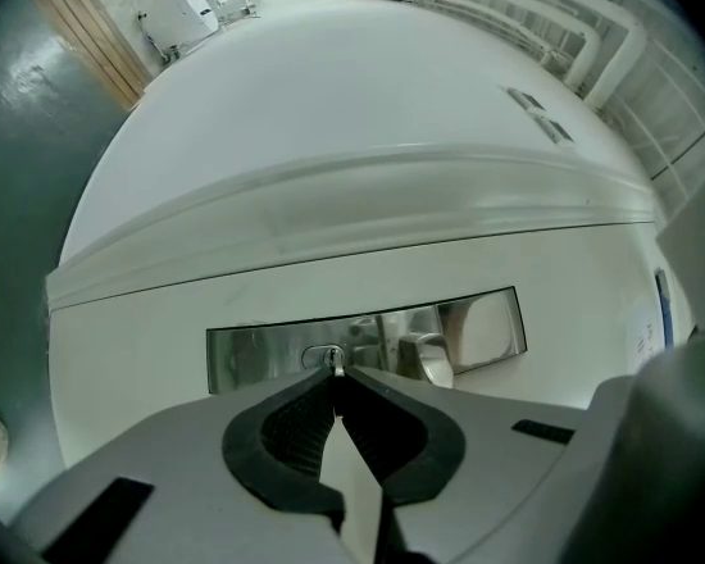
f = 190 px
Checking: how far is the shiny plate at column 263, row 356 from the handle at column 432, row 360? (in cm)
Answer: ~14.0 cm
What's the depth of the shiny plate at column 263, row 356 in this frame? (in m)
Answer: ~0.161 m
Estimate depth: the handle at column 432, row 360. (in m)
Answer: ~0.111 m
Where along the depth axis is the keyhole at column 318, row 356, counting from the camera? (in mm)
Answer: ~161 mm
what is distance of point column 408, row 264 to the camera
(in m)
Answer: ~0.182 m
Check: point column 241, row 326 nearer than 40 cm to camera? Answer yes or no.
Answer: Yes
